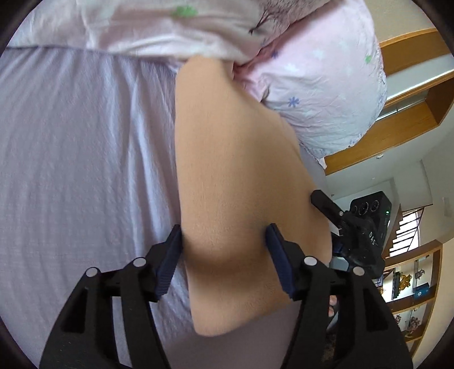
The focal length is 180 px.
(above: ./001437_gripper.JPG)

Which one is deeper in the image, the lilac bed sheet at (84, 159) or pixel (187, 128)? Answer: That's pixel (187, 128).
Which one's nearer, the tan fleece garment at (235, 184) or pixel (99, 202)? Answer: Pixel (99, 202) sits closer.
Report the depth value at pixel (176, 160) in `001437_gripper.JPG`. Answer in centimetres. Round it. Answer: It's 14 centimetres away.
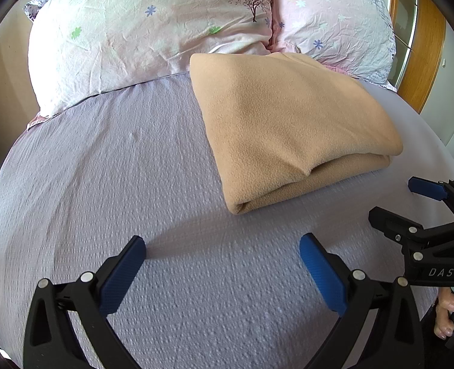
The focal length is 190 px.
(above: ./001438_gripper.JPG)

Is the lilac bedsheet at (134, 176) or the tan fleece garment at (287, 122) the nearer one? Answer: The tan fleece garment, I think.
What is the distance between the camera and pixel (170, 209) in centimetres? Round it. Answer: Its depth is about 13 centimetres.
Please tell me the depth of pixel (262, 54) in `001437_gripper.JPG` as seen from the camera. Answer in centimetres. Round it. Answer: It's 24 centimetres away.
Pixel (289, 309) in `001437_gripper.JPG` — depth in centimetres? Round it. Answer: Approximately 21 centimetres.
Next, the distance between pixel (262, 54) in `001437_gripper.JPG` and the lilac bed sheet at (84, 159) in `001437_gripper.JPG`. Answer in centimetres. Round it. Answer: Close to 31 centimetres.
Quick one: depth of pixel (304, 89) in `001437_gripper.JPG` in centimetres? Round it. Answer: 25 centimetres.
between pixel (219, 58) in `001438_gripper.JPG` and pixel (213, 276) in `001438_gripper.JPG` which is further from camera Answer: Looks like pixel (219, 58) in `001438_gripper.JPG`.
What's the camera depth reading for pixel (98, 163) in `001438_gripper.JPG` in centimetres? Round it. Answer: About 16 centimetres from the camera.
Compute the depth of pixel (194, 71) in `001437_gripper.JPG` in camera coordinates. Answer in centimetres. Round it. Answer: That's 15 centimetres.
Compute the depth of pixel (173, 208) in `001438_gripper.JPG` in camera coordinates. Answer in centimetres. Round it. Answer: Around 13 centimetres.
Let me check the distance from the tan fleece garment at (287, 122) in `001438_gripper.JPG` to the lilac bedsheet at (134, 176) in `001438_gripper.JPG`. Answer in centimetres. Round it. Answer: Around 14 centimetres.
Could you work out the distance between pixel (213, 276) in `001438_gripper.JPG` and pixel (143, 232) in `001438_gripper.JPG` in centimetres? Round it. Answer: Close to 6 centimetres.
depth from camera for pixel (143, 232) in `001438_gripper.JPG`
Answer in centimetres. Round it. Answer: 12 centimetres, roughly.
